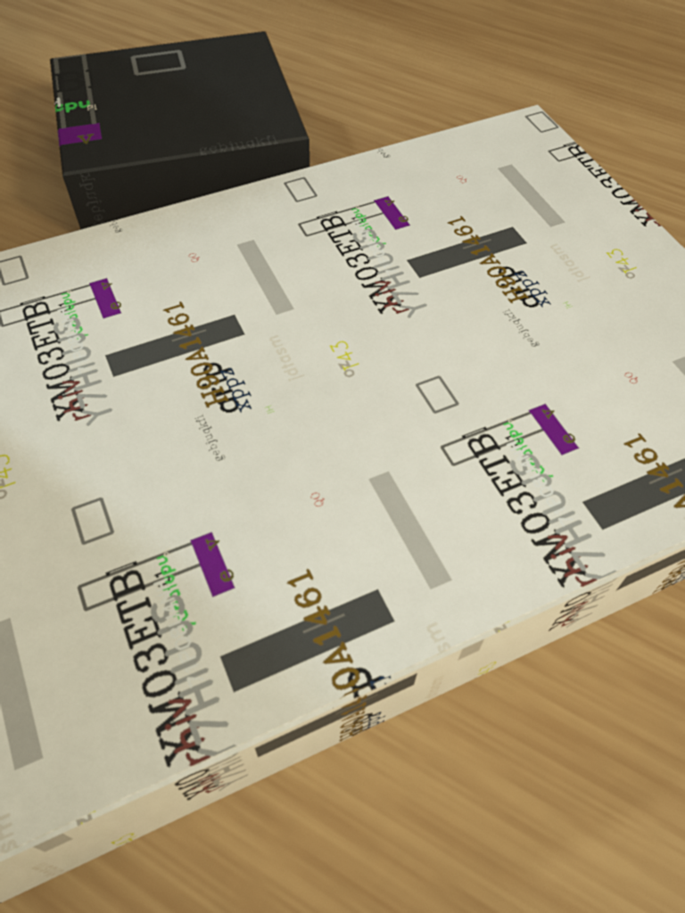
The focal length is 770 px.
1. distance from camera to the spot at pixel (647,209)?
292 millimeters
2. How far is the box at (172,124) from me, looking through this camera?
271 millimeters
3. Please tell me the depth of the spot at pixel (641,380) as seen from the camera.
204 millimeters
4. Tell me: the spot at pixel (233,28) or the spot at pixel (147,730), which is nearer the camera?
The spot at pixel (147,730)
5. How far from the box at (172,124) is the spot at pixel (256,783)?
217 millimeters
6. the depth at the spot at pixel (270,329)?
212 millimeters
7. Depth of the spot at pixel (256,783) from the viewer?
178 millimeters
